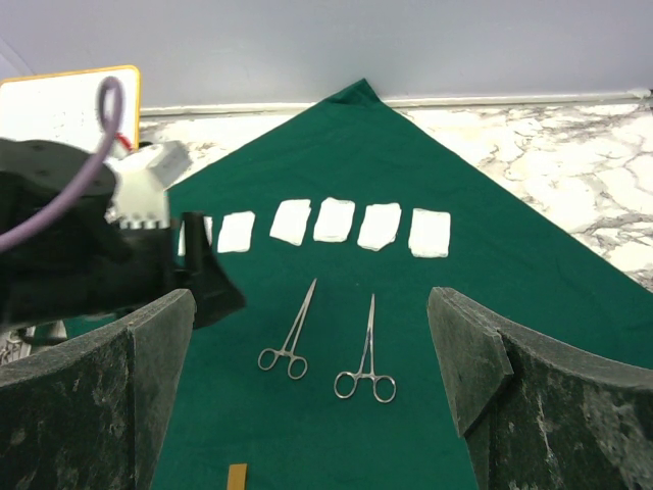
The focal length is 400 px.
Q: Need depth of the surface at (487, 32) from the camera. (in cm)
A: 57.5 cm.
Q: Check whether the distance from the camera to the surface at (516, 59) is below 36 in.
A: yes
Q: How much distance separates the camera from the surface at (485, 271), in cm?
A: The camera is 47.7 cm from the surface at (485, 271).
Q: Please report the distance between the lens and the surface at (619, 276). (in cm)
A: Somewhere near 44.2 cm.
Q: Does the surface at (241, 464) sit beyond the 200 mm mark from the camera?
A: yes
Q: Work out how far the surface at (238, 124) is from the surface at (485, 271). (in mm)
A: Roughly 503 mm.
